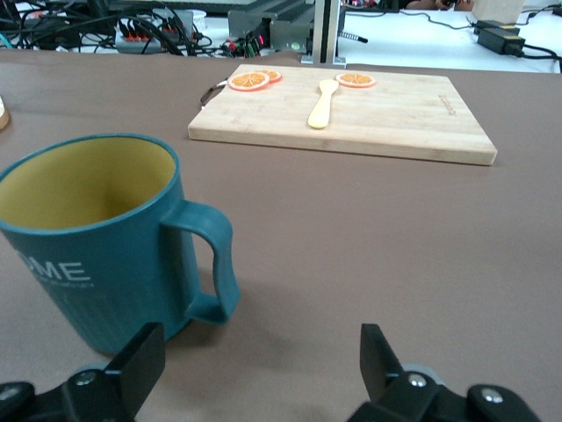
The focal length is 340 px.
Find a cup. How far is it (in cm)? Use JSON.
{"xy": [102, 237], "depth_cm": 13.5}
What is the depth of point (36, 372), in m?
0.184
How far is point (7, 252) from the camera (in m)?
0.252
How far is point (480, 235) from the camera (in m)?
0.272
